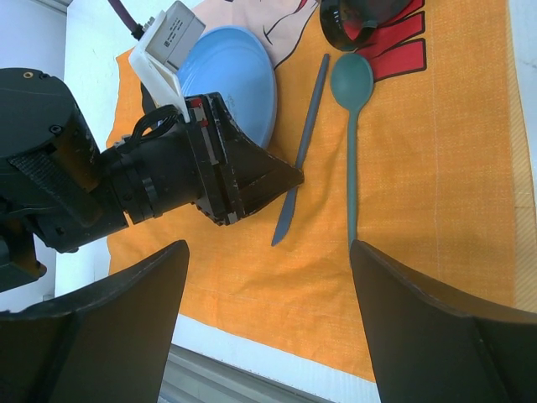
(1) Could you tell me how far to the left or right the blue plate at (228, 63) is from the fingers?
A: right: 0.047 m B: left: 0.047 m
Solution: B
(2) To center the gripper on the handle at (353, 115), go left or right?
A: left B: right
Solution: B
(3) how far is the blue plate in front of gripper along the direction its pointing
A: 0.932 m B: 0.519 m C: 0.289 m
Solution: C
(4) Forward gap along the gripper's axis between gripper tips and the thin teal knife?
A: 0.060 m B: 0.119 m
Solution: B
